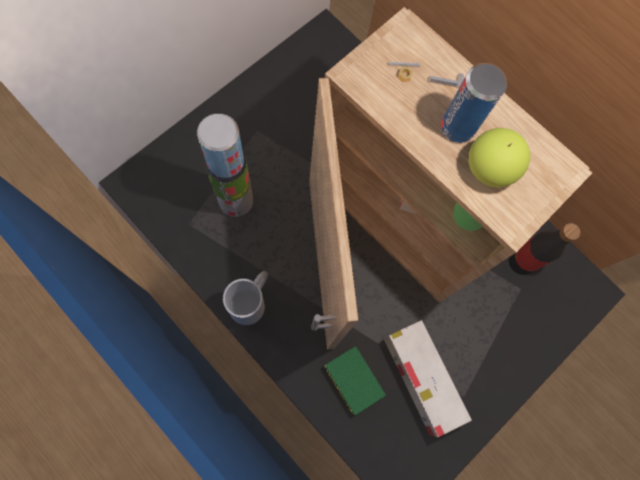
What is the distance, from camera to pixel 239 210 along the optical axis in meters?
1.216

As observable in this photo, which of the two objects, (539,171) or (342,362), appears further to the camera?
(342,362)

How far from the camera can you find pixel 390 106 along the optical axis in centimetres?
86.6

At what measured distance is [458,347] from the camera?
3.956ft

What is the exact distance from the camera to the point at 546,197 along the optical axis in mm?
839

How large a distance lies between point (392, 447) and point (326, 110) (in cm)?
67.8

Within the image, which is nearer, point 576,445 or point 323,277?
point 323,277

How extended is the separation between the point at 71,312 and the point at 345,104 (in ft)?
1.821

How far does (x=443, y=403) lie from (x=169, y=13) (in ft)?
2.835

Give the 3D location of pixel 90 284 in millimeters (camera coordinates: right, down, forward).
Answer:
(-386, 75, 979)

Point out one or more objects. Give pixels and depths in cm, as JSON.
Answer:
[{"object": "can", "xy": [221, 145], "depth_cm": 93.0}, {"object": "bottle", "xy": [542, 249], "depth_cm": 111.3}]

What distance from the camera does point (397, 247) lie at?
1242 millimetres

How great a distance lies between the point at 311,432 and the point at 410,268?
104.7cm

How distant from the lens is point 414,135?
85.5cm

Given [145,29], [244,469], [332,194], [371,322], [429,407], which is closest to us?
[332,194]

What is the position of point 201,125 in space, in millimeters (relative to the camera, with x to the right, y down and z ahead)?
(-191, -184, 937)

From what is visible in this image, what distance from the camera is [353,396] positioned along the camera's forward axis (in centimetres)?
113.8

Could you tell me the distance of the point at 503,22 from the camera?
131.0cm
